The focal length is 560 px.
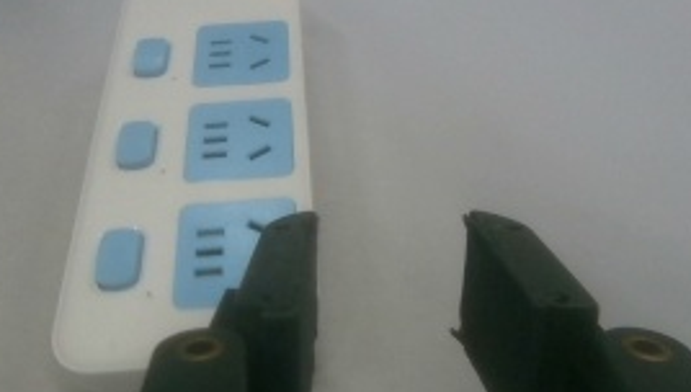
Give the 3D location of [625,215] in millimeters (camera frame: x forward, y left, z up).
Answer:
(201, -100, -7)

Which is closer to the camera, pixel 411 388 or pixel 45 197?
pixel 411 388

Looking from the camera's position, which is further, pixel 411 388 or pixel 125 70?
pixel 125 70

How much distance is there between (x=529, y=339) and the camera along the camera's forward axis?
7.6 cm

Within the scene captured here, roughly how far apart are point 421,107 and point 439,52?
0.114 feet

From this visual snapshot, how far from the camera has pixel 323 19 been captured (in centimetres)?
26.2

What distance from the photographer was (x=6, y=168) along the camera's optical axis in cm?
20.9

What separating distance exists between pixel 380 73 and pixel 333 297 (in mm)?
106

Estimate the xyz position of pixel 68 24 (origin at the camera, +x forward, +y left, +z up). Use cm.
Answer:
(25.8, 12.7, 7.9)

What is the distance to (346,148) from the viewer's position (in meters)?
0.217

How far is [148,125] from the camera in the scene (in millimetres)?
182

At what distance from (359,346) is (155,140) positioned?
0.092m

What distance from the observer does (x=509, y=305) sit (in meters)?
0.083

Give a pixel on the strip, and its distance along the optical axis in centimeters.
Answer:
[186, 156], 17.7 centimeters

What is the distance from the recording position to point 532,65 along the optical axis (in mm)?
246

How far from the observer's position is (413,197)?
0.204 metres

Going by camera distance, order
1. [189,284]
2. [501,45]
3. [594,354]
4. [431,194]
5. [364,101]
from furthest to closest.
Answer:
[501,45], [364,101], [431,194], [189,284], [594,354]

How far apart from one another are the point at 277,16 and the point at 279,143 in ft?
0.211
